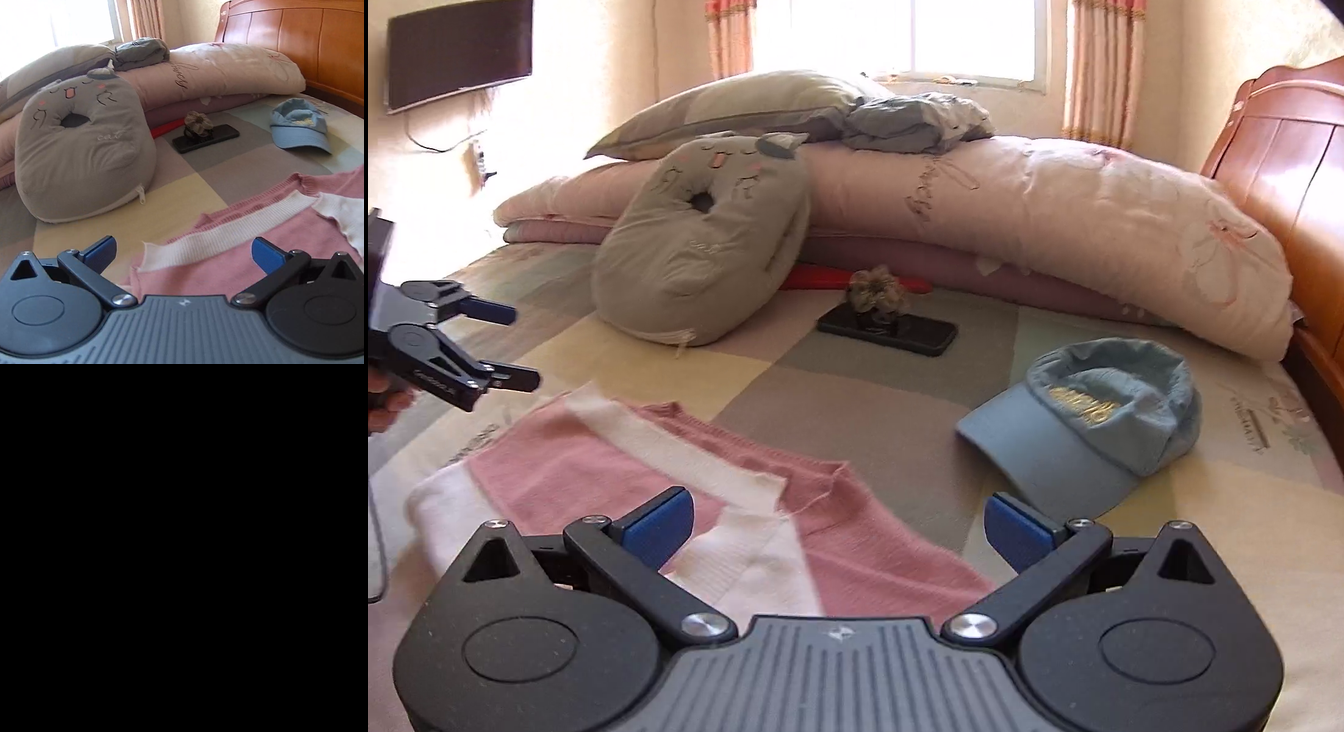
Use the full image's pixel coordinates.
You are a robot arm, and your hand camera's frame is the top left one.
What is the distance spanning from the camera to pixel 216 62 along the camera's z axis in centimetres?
58.4

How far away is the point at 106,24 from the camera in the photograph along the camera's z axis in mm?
1676

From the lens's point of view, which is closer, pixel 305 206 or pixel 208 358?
pixel 208 358

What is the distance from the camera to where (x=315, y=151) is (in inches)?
16.26

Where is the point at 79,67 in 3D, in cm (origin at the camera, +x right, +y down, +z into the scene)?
(-29.4, -33.1, 48.0)

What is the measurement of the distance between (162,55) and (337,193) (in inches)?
22.82

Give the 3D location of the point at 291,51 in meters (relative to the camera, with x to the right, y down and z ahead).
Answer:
(0.545, -0.663, 0.789)

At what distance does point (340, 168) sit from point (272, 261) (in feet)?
1.288

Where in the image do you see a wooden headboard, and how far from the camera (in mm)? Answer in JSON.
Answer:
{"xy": [326, 47], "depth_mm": 603}

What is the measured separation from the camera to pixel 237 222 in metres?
0.280

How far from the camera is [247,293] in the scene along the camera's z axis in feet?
0.205

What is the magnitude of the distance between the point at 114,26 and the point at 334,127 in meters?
2.273

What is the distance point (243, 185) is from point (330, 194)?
156 mm

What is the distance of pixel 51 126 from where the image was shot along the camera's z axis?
0.372 meters

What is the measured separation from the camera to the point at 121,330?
1.74 inches

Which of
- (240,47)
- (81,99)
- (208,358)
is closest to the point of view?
(208,358)

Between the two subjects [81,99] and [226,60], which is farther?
[226,60]

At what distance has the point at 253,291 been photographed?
0.208ft
